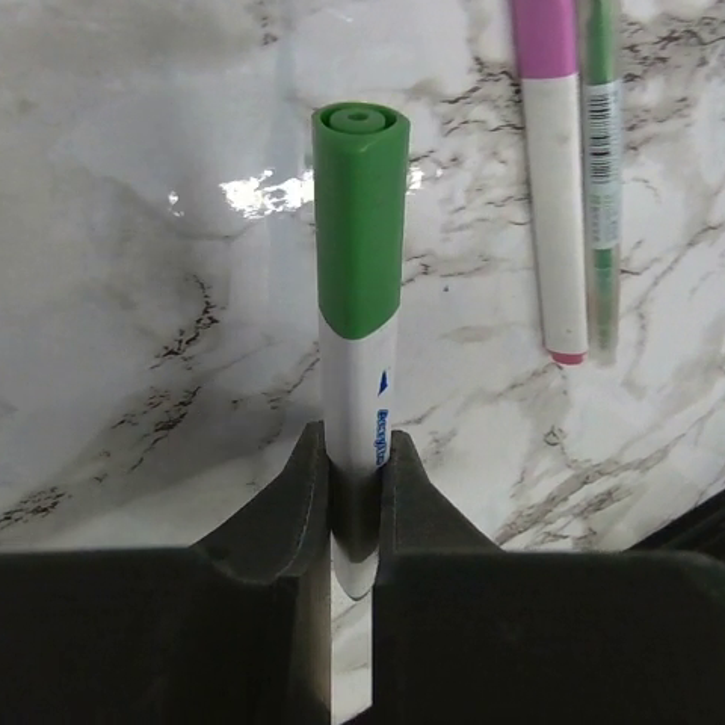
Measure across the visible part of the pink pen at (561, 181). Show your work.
True span: about 1.3 cm
Edges: (530, 183), (582, 180)
Span in the image = sqrt((582 - 530)^2 + (183 - 180)^2) = 52 px
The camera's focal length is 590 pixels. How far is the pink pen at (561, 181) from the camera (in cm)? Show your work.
Distance = focal length * true span / span in the image = 590 * 1.3 / 52 = 14.8 cm
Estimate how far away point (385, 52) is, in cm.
11.7
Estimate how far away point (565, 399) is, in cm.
22.0
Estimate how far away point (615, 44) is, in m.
0.14
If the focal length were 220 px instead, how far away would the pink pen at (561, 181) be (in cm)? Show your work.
Distance = focal length * true span / span in the image = 220 * 1.3 / 52 = 5.5 cm
